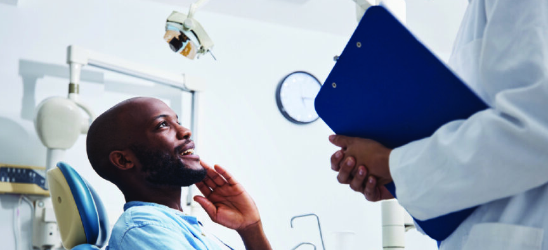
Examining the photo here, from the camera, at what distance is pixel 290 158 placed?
3216mm

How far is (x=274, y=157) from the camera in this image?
10.4 ft

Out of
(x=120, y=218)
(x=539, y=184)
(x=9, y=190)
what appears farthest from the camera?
(x=9, y=190)

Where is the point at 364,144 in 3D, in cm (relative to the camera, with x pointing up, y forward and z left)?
(-3, 85, -13)

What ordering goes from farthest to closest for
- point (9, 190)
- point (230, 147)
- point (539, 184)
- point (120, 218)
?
point (230, 147) > point (9, 190) > point (120, 218) > point (539, 184)

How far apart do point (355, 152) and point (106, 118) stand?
0.76 metres

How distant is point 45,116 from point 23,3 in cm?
61

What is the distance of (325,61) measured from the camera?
3.46 m

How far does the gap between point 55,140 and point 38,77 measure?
1.22 ft

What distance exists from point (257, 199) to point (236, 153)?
0.26 m

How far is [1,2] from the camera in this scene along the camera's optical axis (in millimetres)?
2521

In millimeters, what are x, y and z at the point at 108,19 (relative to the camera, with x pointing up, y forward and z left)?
(513, 2813, 800)

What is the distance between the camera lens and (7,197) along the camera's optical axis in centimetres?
238

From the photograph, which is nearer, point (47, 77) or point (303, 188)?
point (47, 77)

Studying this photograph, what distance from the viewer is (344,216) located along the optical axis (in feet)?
10.7

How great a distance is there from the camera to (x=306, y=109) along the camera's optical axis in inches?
131

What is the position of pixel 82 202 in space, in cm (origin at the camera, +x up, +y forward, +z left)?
(-16, 120, 40)

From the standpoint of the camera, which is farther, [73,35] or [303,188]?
[303,188]

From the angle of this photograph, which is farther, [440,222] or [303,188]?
[303,188]

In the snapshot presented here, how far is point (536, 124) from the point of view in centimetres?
66

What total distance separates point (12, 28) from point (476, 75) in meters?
2.25

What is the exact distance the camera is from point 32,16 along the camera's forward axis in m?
2.57

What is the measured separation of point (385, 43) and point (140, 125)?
30.5 inches
